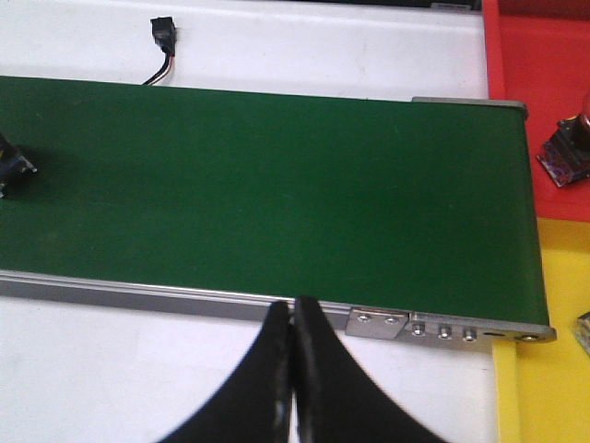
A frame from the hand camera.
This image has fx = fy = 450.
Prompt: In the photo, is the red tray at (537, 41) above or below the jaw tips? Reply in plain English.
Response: In the photo, the red tray at (537, 41) is above the jaw tips.

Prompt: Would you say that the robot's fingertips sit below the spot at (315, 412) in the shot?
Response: No.

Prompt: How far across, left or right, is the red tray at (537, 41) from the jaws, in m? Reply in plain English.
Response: The left-right offset of the red tray at (537, 41) with respect to the end effector is 0.224 m to the right.

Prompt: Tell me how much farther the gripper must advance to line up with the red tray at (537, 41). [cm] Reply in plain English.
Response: The gripper's remaining advance to be level with the red tray at (537, 41) is 36.0 cm.

